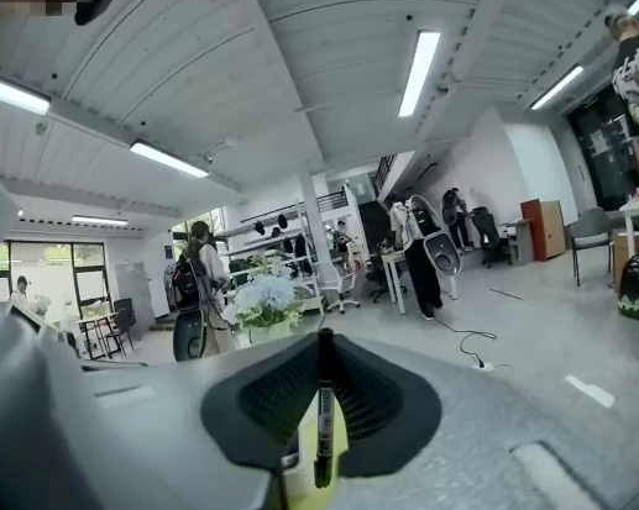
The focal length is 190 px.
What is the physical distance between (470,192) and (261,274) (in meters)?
4.73

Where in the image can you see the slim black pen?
(323,421)

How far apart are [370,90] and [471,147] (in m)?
2.65

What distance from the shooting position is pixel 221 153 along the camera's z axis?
2.52m

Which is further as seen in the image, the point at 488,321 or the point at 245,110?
the point at 245,110

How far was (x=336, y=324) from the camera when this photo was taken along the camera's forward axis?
2488 mm

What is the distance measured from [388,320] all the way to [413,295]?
2.703 feet

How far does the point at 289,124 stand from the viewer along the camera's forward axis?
2247 mm

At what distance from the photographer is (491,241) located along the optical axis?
2548 mm

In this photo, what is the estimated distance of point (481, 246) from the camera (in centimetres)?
281.6

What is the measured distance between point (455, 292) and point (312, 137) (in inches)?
115.41

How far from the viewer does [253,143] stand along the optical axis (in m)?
2.51

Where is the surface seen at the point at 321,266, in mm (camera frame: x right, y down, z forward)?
(39, 180, 3003)

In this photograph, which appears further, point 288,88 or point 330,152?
point 330,152

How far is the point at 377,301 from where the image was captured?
9.513 feet

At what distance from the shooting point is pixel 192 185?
121.48 inches

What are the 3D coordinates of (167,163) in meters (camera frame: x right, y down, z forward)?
(-1.894, -1.103, 1.805)

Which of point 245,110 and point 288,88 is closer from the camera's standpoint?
point 288,88
